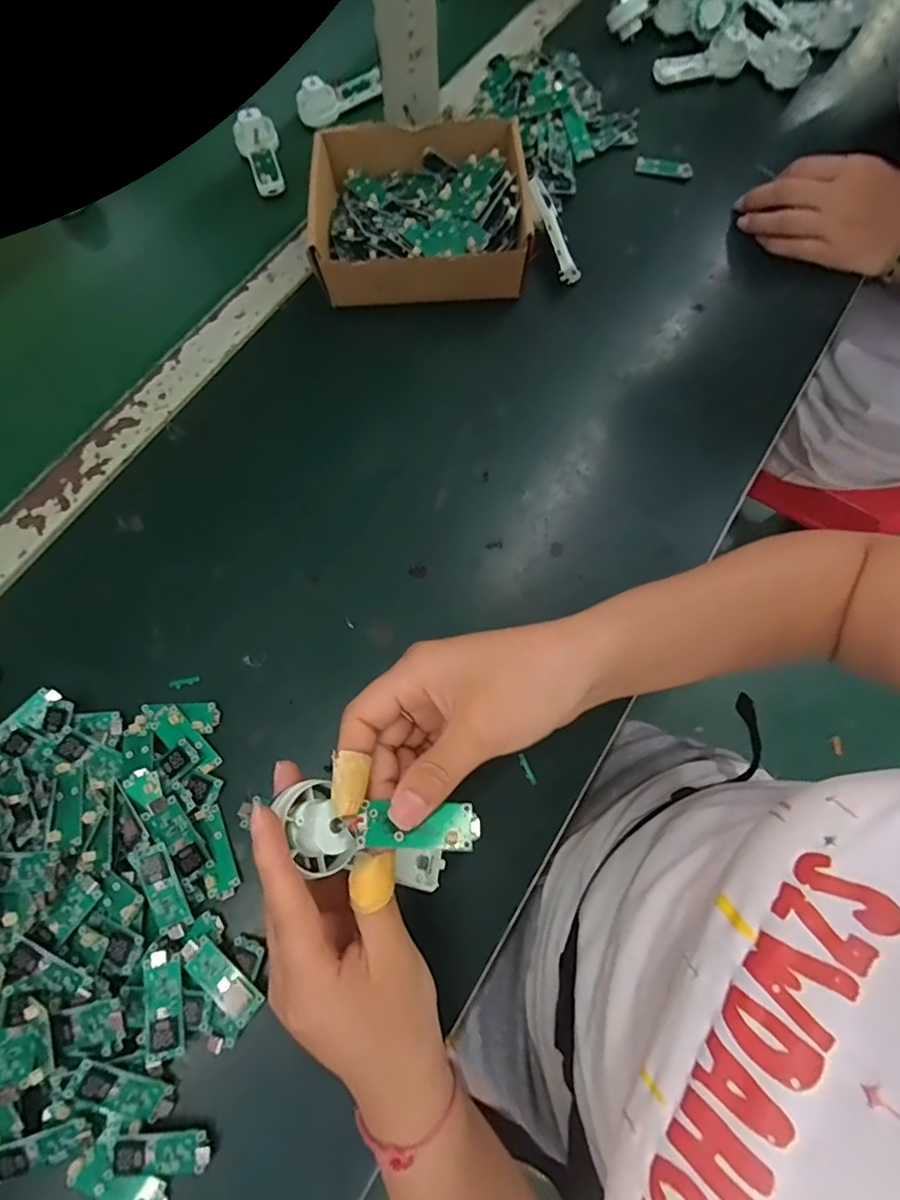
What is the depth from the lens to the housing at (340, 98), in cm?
52.1
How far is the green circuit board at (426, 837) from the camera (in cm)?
22.0
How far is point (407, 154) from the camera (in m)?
0.413
